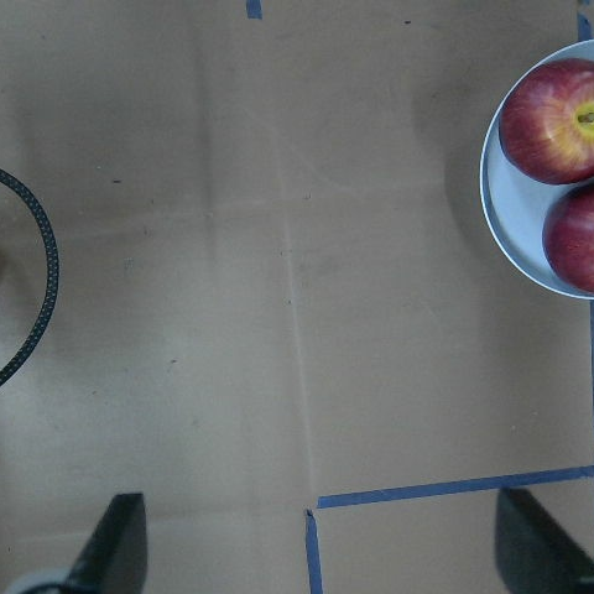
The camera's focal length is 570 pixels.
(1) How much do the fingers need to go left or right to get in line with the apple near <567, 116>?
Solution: Right: 6.5 in.
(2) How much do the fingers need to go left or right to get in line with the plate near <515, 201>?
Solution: Right: 6.3 in.
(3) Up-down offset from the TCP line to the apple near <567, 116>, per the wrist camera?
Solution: Up: 5.8 in.
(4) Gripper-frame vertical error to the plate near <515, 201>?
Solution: Up: 4.0 in.
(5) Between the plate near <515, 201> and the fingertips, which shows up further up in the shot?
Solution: The plate near <515, 201>.
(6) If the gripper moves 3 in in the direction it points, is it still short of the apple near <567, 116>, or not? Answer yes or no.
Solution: Yes.
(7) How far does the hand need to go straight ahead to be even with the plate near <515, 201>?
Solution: 10.7 in.
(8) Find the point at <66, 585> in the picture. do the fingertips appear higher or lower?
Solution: Higher.
